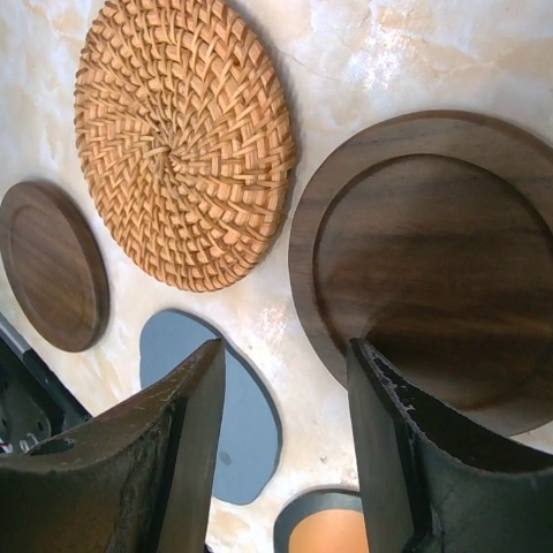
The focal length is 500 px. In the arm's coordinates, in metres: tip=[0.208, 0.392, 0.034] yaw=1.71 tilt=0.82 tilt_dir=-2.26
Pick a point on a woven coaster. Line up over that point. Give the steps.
Woven coaster: at (182, 114)
Going straight down, the gripper lands at: (313, 333)
Offset right in the picture ~ -0.053 m
Offset up in the picture ~ 0.067 m
Picture right, in the arm's axes = (cos(yaw), sin(yaw)) = (cos(1.71), sin(1.71)) = (-0.139, 0.990)
Picture up, in the arm's axes = (-sin(yaw), cos(yaw)) = (-0.990, -0.139)
Move = offset right * picture right + offset up * picture up = -0.053 * (-0.139, 0.990) + 0.067 * (-0.990, -0.139) = (-0.059, -0.062) m
Target = tip + move = (0.208, 0.392) + (-0.059, -0.062) = (0.149, 0.330) m
Length of the move = sqrt((-0.059)**2 + (-0.062)**2) = 0.086 m
Lined up to begin with (within 0.02 m)? 0.086 >= 0.02, so no
